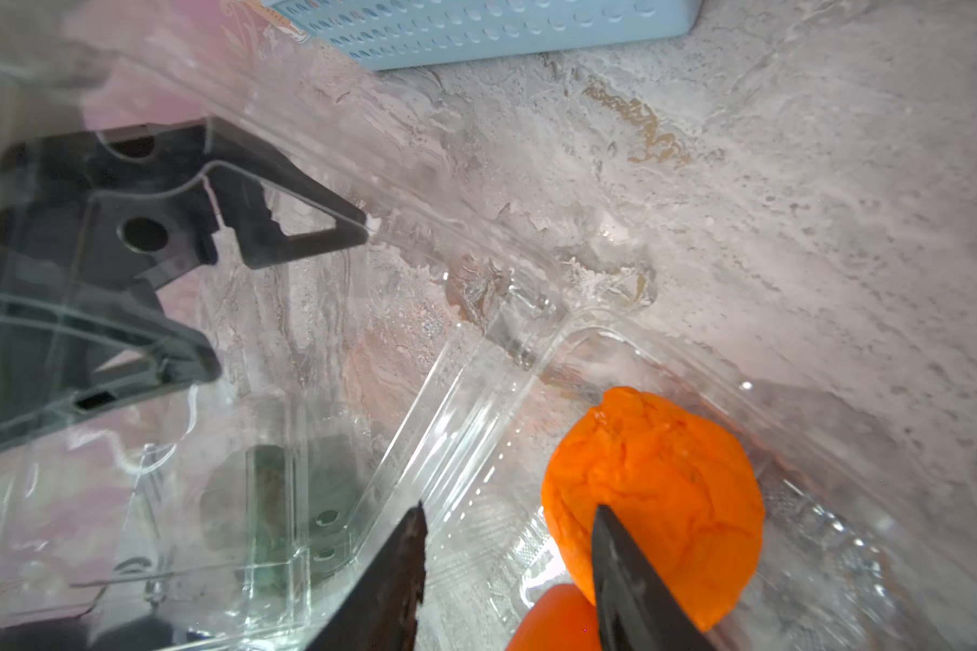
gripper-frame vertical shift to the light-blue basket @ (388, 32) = Up by 13.8 centimeters.
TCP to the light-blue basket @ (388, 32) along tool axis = 22.7 centimeters.
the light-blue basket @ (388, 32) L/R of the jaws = Left.
